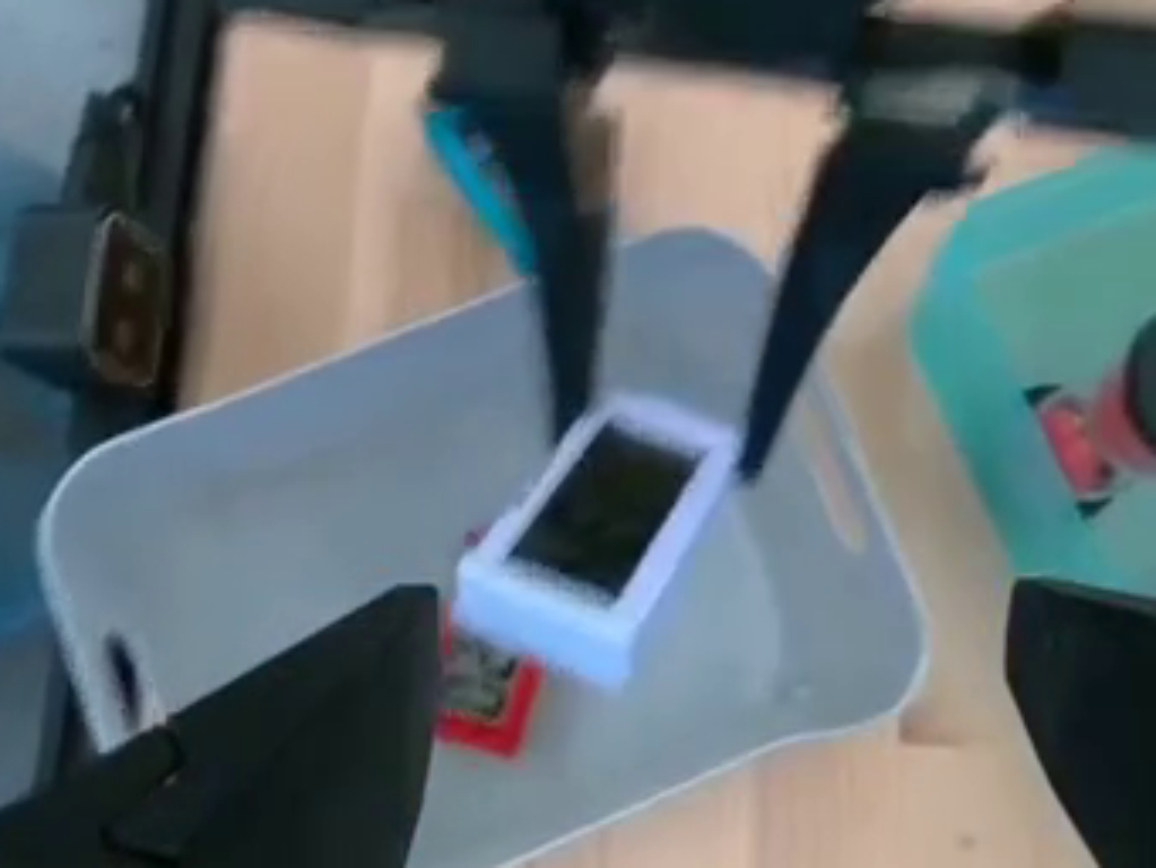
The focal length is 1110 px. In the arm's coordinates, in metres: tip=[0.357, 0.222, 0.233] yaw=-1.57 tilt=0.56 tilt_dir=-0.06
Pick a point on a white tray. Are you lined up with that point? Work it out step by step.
White tray: at (235, 486)
Where the gripper would land: (639, 656)
Error right in the picture ≈ -0.126 m
Error up in the picture ≈ 0.051 m
Picture right, in the arm's axes = (cos(yaw), sin(yaw)) = (cos(-1.57), sin(-1.57)) = (0.001, -1.000)
Picture up, in the arm's axes = (-sin(yaw), cos(yaw)) = (1.000, 0.001)
Move = error right × picture right + error up × picture up = -0.126 × (0.001, -1.000) + 0.051 × (1.000, 0.001) = (0.051, 0.126) m
New position = tip + move = (0.357, 0.222) + (0.051, 0.126) = (0.408, 0.348) m
Length of the move = √(0.051² + 0.126²) = 0.136 m
Lined up (within 0.02 m)? 0.136 ≥ 0.02, so no
